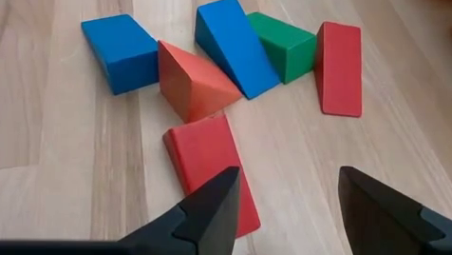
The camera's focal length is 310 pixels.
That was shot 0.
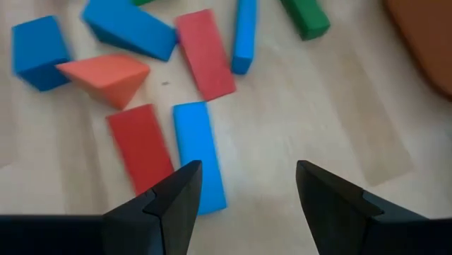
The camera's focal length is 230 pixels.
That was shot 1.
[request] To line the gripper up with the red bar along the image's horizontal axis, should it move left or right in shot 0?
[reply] right
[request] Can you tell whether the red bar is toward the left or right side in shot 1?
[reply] left
